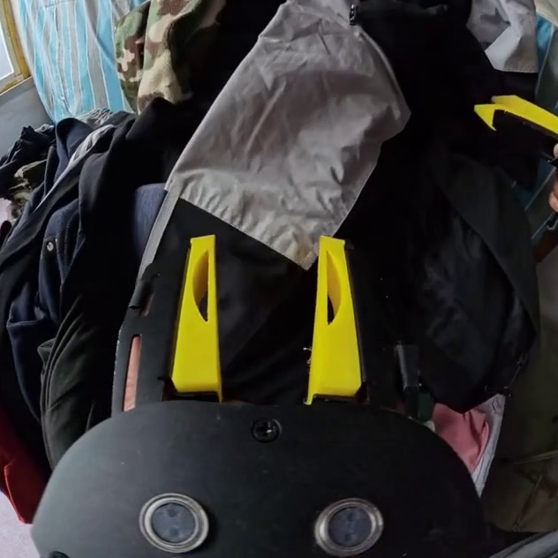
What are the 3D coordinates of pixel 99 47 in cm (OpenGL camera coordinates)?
(-45.5, 57.0, -33.5)

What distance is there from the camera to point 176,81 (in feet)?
0.597

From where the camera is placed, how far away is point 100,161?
0.690 ft

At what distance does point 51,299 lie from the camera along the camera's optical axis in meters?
0.249

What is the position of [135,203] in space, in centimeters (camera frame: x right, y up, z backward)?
(-15.0, 7.5, -22.4)

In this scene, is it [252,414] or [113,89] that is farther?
[113,89]

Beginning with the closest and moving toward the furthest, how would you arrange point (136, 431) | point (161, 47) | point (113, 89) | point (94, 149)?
point (136, 431)
point (161, 47)
point (94, 149)
point (113, 89)

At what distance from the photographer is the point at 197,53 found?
175 millimetres

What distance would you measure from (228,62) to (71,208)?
0.917 feet

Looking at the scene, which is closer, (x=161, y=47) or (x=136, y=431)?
(x=136, y=431)

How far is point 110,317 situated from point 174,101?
223mm

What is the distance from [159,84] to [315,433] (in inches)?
11.70

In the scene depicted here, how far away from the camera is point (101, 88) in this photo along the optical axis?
43.9cm

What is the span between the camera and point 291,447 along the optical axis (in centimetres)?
5.0

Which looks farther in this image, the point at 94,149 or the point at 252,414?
the point at 94,149

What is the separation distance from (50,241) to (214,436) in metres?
0.369

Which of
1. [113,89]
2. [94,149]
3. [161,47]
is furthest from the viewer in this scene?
[113,89]

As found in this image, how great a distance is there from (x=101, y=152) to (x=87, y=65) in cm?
50.7

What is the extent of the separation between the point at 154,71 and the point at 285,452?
320 millimetres

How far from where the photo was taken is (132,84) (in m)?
0.353

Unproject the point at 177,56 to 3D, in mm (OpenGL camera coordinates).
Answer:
(-101, 220, -169)

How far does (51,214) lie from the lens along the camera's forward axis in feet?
0.885

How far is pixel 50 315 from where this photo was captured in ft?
0.810
